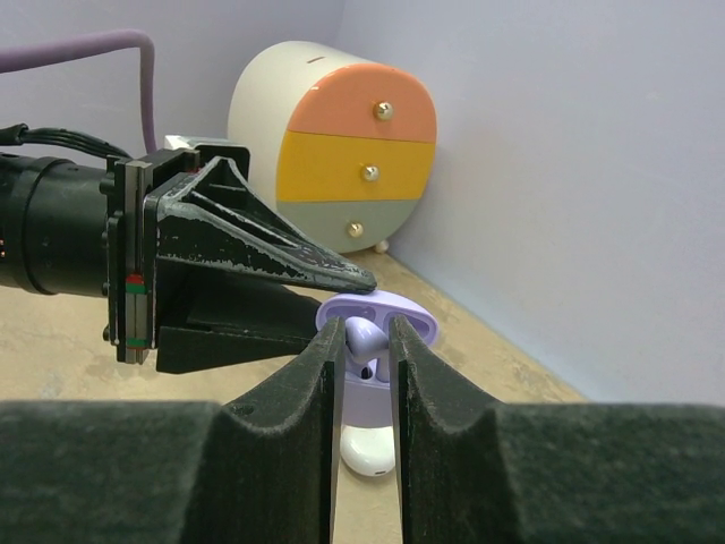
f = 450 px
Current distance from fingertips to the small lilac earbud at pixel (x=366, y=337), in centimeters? 0.4 cm
